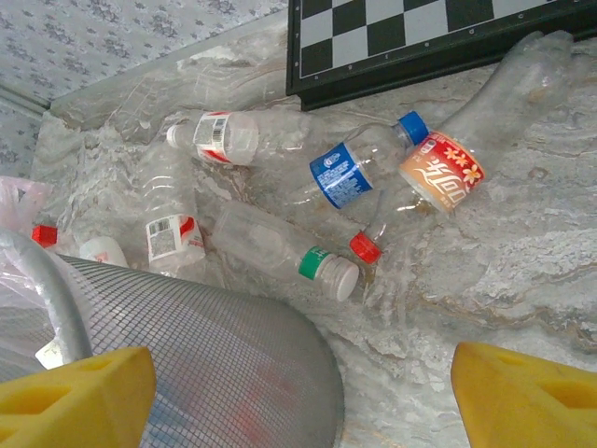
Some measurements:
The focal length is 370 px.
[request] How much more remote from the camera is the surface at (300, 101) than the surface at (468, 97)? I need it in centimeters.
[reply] Approximately 9.7 cm.
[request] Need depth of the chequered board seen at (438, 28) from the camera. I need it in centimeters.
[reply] Approximately 35.1 cm.
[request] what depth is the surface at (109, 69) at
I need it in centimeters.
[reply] Approximately 68.7 cm.
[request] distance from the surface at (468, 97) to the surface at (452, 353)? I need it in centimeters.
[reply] Approximately 24.8 cm.
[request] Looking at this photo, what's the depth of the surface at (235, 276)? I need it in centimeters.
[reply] Approximately 44.9 cm.
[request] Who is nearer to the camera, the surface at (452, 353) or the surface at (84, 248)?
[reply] The surface at (452, 353).
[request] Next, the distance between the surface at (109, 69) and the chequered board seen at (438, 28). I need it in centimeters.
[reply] Approximately 60.9 cm.
